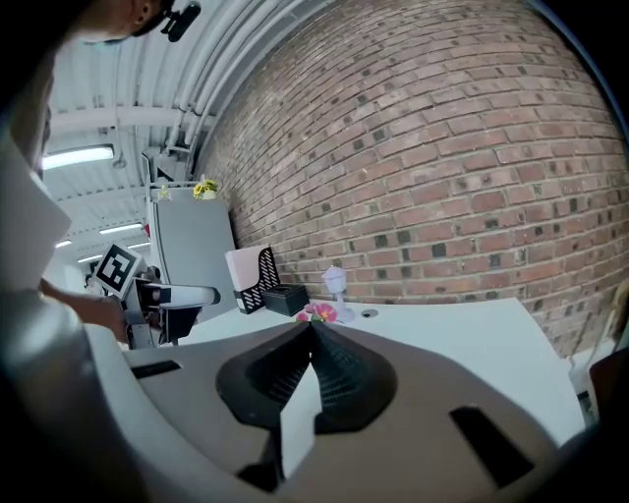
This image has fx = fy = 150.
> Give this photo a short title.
Gripper at a table by a brick wall
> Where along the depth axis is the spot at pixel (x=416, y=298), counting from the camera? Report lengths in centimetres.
44.2
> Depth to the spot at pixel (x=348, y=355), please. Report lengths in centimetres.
6.4
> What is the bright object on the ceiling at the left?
It is a long fluorescent-style ceiling light.
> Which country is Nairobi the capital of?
Kenya
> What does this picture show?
A wide-angle gripper view shows a white table against a brick wall, with pink flowers, a small pale lamp-shaped object and dark containers on it.
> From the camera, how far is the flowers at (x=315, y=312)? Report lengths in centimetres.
30.7
